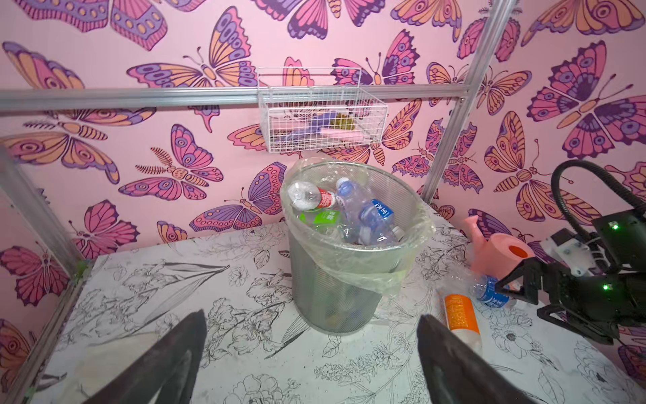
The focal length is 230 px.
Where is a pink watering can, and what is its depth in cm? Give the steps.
Pixel: (497, 251)
Edges: (478, 273), (501, 233)
Apparent size = sqrt((501 - 478)**2 + (273 - 233)**2) = 46 px
Physical size ~ 12.0 cm
Depth = focal length * physical size / apparent size = 230 * 12.0 / 46 = 60.0 cm
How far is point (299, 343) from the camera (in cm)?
48.5
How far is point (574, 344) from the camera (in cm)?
51.8
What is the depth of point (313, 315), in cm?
47.7
